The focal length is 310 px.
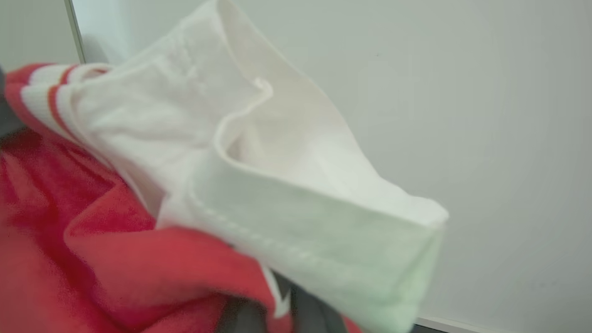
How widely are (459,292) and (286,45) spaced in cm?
62.5

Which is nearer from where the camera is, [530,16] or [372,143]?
[530,16]

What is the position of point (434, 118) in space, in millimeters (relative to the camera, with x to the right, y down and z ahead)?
(239, -83, 560)

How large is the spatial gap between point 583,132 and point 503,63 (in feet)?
0.51

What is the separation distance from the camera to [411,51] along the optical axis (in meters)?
0.55

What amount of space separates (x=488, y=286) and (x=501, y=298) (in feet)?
0.12

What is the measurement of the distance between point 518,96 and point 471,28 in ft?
0.41

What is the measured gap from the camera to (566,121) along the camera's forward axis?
47.5cm

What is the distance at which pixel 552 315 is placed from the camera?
1.829ft

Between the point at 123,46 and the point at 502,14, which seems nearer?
the point at 502,14

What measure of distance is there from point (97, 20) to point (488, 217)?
1011 mm

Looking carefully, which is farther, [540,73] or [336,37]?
[336,37]

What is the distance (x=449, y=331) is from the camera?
65.7cm

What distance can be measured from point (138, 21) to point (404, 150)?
719mm

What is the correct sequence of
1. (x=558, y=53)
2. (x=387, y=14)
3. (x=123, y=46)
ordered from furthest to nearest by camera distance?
(x=123, y=46), (x=387, y=14), (x=558, y=53)

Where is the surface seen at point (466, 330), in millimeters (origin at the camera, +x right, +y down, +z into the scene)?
(371, 356, 636)

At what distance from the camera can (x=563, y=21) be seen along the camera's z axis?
44.6 cm

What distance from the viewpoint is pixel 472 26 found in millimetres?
499

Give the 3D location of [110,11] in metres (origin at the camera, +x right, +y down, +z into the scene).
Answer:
(-0.475, -0.392, 0.806)

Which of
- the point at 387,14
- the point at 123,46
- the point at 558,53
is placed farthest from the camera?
the point at 123,46

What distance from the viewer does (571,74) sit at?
1.500ft

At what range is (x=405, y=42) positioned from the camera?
548 mm

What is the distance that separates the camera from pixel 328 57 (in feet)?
2.02
